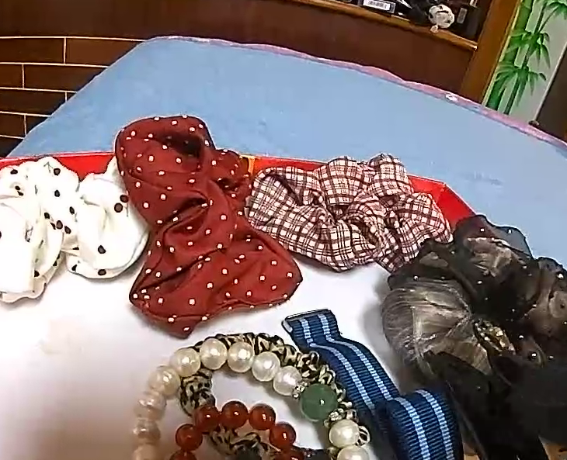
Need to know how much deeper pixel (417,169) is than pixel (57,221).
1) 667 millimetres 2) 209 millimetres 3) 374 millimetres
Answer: 2
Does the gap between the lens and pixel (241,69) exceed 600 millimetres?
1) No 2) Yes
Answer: 1
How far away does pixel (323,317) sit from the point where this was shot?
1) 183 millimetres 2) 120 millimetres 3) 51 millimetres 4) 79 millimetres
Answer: 1
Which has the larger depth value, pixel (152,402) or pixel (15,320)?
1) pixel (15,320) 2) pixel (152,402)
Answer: 1
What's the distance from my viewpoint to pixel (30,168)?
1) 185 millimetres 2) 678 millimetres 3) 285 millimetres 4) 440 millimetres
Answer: 1
